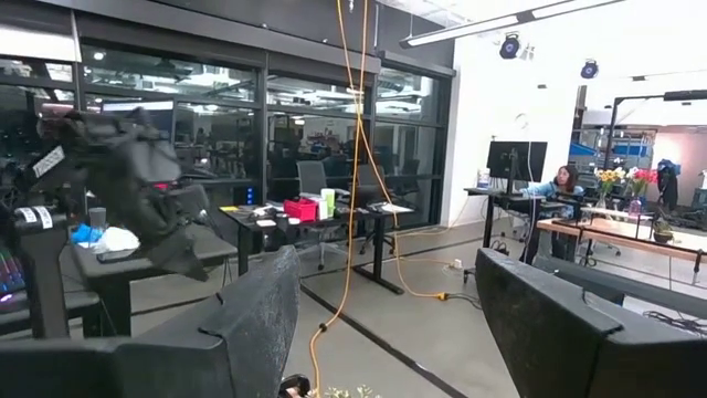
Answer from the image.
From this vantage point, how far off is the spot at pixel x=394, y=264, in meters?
4.25
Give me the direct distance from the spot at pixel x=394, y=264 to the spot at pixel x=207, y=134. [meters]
2.51
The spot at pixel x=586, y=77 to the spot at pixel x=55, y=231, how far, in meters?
6.04
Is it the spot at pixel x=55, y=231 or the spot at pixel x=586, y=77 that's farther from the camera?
spot at pixel x=586, y=77
